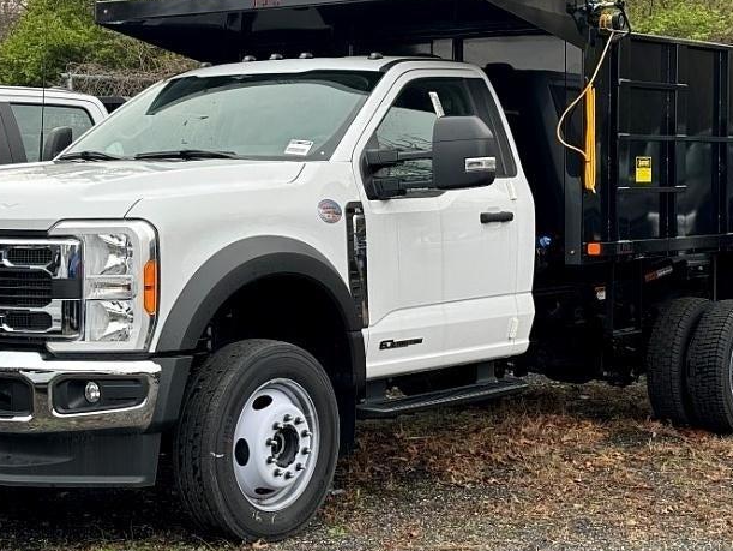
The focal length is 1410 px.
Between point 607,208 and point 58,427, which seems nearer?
point 58,427

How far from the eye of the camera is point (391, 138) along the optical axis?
261 inches

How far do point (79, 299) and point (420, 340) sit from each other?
75.1 inches

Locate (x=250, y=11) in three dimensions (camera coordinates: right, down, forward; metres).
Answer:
(-0.61, -1.38, 7.34)

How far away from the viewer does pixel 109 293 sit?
17.2 ft

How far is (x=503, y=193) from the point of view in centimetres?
708

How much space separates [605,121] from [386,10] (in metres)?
1.29

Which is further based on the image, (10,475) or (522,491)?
(522,491)

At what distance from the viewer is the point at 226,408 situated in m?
5.49

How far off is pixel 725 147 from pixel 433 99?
2.26 metres

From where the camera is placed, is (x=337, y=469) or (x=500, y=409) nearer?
(x=337, y=469)

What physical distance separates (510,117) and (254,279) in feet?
8.05

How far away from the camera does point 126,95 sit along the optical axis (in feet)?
61.6

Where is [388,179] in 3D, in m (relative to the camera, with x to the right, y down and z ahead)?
(0.10, -0.43, 6.38)

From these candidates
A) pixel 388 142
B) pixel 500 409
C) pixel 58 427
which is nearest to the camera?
pixel 58 427

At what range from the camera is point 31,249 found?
17.3ft

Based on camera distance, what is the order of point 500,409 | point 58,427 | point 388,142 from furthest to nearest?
1. point 500,409
2. point 388,142
3. point 58,427

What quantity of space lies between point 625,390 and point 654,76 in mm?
2932

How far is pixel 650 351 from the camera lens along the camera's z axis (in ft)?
27.3

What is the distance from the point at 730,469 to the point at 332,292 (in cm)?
264

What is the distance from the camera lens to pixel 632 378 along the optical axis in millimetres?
8654

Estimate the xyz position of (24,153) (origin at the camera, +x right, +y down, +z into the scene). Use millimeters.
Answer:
(-2236, -800, 9141)

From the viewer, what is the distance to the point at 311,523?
6.05 meters
